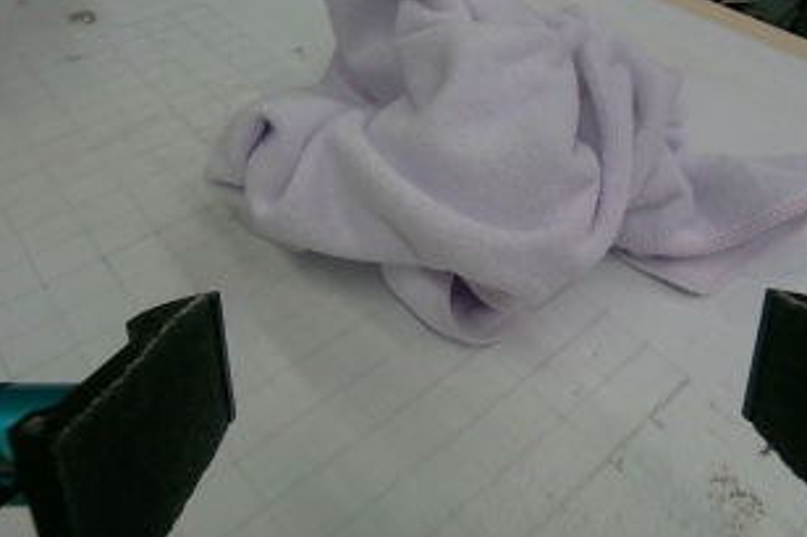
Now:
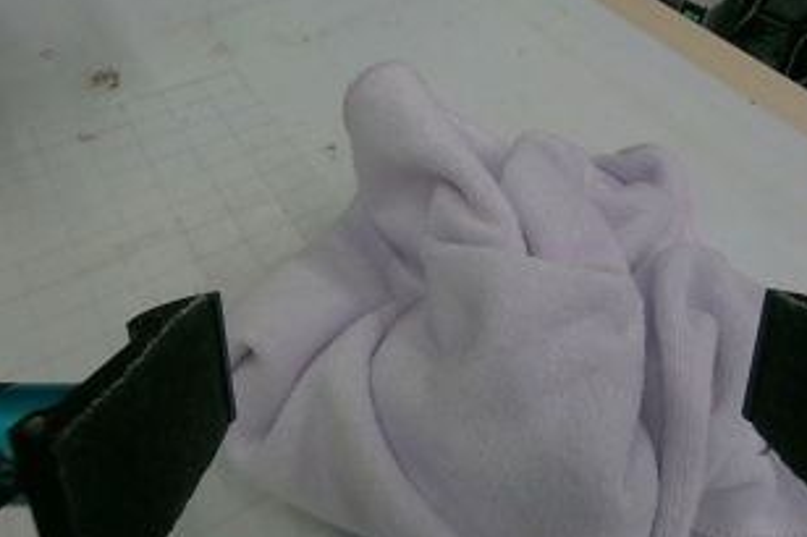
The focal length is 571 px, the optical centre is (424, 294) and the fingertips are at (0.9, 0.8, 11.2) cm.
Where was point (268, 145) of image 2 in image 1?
[242, 52]
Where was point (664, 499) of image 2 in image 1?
[605, 173]
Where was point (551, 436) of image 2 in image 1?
[515, 130]
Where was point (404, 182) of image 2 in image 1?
[374, 13]
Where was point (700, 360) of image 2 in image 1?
[620, 88]
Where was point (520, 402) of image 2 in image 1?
[487, 111]
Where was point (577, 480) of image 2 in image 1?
[539, 147]
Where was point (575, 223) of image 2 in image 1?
[512, 10]
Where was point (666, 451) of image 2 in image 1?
[602, 145]
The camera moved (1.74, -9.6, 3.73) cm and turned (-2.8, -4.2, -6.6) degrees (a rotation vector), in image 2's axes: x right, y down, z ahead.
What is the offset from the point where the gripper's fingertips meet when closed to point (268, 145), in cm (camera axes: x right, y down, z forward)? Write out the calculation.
In image 1: (242, 52)
Lens distortion: small
Corrected for the turn = (242, 52) rotated by (2.8, 4.2, 6.6) degrees = (314, 6)
Parallax in y = 6 - 145 = -139 px
Pixels from centre = 6 - 294 = -288 px
Depth = (focal length * move down - pixels from centre * move ahead) / parallax = (571 * (-9.6) - (-288) * 3.73) / (-139) = (-5481.6 - (-1074.24)) / (-139) = -4407.36 / (-139) = 31.7 cm
Right of the camera = (x - centre x) * depth / focal length = (268 - 424) * 31.7 / 571 = -8.7 cm
Down from the camera = (y - centre y) * depth / focal length = (145 - 294) * 31.7 / 571 = -8.3 cm
From the fingertips = (right, down, depth) - fingertips = (-8.7, -8.3, 31.7) - (0.9, 0.8, 11.2) = (-9.6, -9.1, 20.5) cm
Between the fingers? no
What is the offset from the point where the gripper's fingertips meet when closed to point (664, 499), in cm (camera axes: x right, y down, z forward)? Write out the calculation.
In image 1: (605, 173)
Lens distortion: small
Corrected for the turn = (605, 173) rotated by (2.8, 4.2, 6.6) degrees = (669, 165)
Parallax in y = 165 - 499 = -334 px
Pixels from centre = 165 - 294 = -129 px
Depth = (focal length * move down - pixels from centre * move ahead) / parallax = (571 * (-9.6) - (-129) * 3.73) / (-334) = (-5481.6 - (-481.17)) / (-334) = -5000.43 / (-334) = 15.0 cm
Right of the camera = (x - centre x) * depth / focal length = (664 - 424) * 15.0 / 571 = 6.3 cm
Down from the camera = (y - centre y) * depth / focal length = (499 - 294) * 15.0 / 571 = 5.4 cm
From the fingertips = (right, down, depth) - fingertips = (6.3, 5.4, 15.0) - (0.9, 0.8, 11.2) = (5.4, 4.6, 3.8) cm
Between the fingers? no
